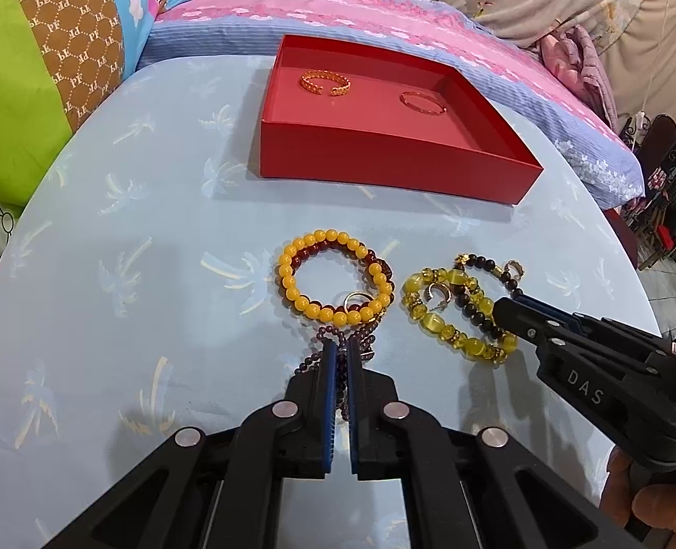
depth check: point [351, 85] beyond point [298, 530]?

Yes.

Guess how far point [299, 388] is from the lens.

84 mm.

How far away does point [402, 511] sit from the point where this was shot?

123 mm.

